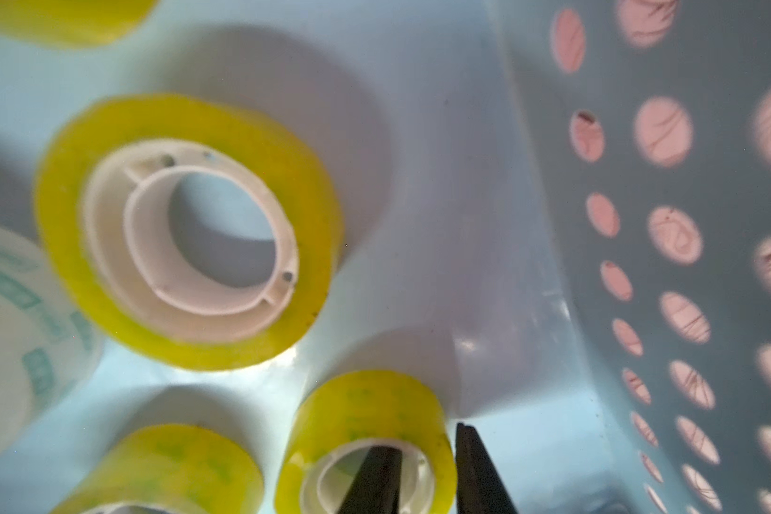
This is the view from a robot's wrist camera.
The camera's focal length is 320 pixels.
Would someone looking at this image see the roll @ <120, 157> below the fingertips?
No.
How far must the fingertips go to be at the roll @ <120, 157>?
The separation between the fingertips and the roll @ <120, 157> measures 0.095 m.
